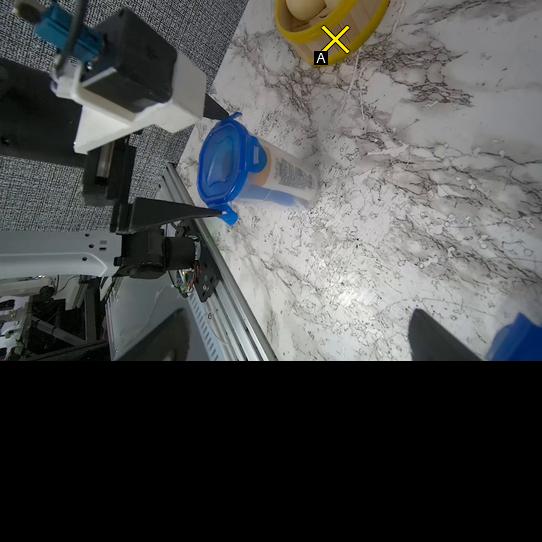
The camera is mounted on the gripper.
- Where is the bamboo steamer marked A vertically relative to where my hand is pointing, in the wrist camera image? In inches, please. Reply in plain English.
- Roughly 5.0 inches up.
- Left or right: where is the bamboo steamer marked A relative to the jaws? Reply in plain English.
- Going by the photo, right.
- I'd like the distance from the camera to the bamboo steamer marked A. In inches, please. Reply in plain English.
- I'd estimate 12.1 inches.
